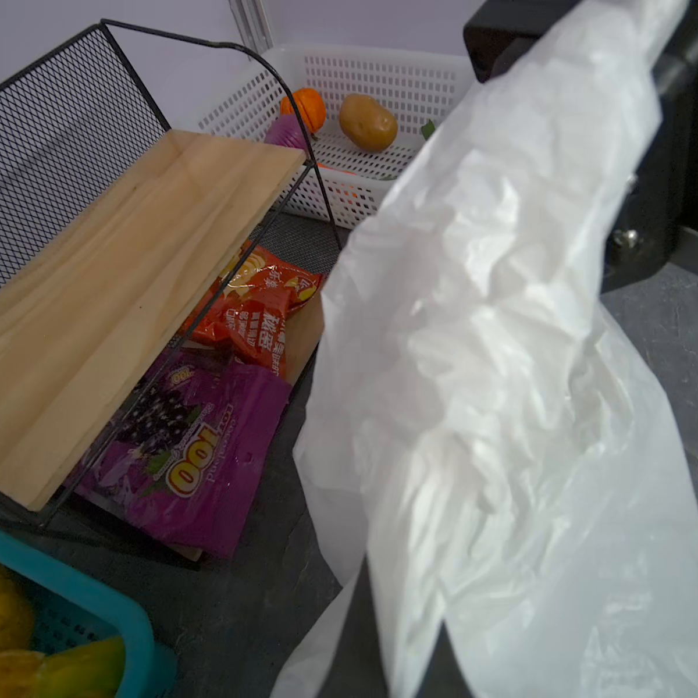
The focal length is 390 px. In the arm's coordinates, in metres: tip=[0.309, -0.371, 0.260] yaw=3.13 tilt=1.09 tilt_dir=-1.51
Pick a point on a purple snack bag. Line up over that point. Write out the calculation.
Purple snack bag: pixel (175, 476)
Spot straight below the gripper: (428, 618)
Offset right in the image ≈ -0.177 m
Offset up in the image ≈ 0.081 m
Image right, in the arm's axes = (cos(yaw), sin(yaw)) = (cos(3.13), sin(3.13)) = (-1.000, 0.012)
Image up, in the arm's axes = (-sin(yaw), cos(yaw)) = (-0.012, -1.000)
Move = offset right · image right + offset up · image up = -0.177 · (-1.000, 0.012) + 0.081 · (-0.012, -1.000) = (0.176, -0.083) m
New position = tip + move = (0.309, -0.371) + (0.176, -0.083) = (0.485, -0.454) m
Length of the move = √(0.176² + (-0.083)²) = 0.195 m
Lined up already (within 0.02 m)? 0.195 ≥ 0.02, so no
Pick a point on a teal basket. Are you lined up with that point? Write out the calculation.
Teal basket: pixel (93, 606)
Spot straight below the gripper: (428, 618)
Offset right in the image ≈ -0.186 m
Offset up in the image ≈ 0.003 m
Image right, in the arm's axes = (cos(yaw), sin(yaw)) = (cos(3.13), sin(3.13)) = (-1.000, 0.012)
Image up, in the arm's axes = (-sin(yaw), cos(yaw)) = (-0.012, -1.000)
Move = offset right · image right + offset up · image up = -0.186 · (-1.000, 0.012) + 0.003 · (-0.012, -1.000) = (0.186, -0.005) m
New position = tip + move = (0.309, -0.371) + (0.186, -0.005) = (0.495, -0.376) m
Length of the move = √(0.186² + (-0.005)²) = 0.186 m
Lined up (within 0.02 m)? 0.186 ≥ 0.02, so no
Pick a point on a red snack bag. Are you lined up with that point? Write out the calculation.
Red snack bag: pixel (268, 289)
Spot straight below the gripper: (428, 618)
Offset right in the image ≈ -0.140 m
Offset up in the image ≈ 0.260 m
Image right, in the arm's axes = (cos(yaw), sin(yaw)) = (cos(3.13), sin(3.13)) = (-1.000, 0.012)
Image up, in the arm's axes = (-sin(yaw), cos(yaw)) = (-0.012, -1.000)
Move = offset right · image right + offset up · image up = -0.140 · (-1.000, 0.012) + 0.260 · (-0.012, -1.000) = (0.137, -0.262) m
New position = tip + move = (0.309, -0.371) + (0.137, -0.262) = (0.446, -0.633) m
Length of the move = √(0.137² + (-0.262)²) = 0.296 m
Lined up (within 0.02 m)? 0.296 ≥ 0.02, so no
